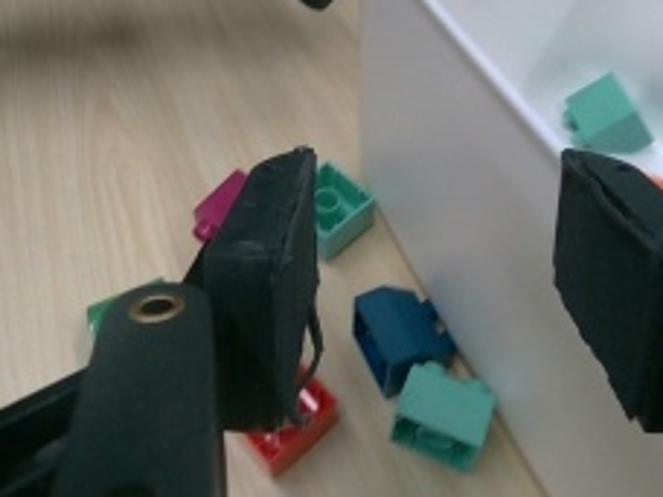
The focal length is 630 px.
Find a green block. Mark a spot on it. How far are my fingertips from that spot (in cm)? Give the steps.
Where the fingertips would meet: at (432, 193), depth ≈ 11.2 cm
Green block: at (446, 405), depth ≈ 21.8 cm
Forward = object depth − fingertip depth = 21.8 − 11.2 = 10.6 cm
Right of the fingertips ≈ 1.3 cm
Down from the fingertips ≈ 8.0 cm
Distance = √(forward² + right² + down²) = √(10.6² + 1.3² + 8.0²) = 13.3 cm
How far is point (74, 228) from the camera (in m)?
0.293
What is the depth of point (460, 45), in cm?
16.5
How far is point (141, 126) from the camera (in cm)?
33.8
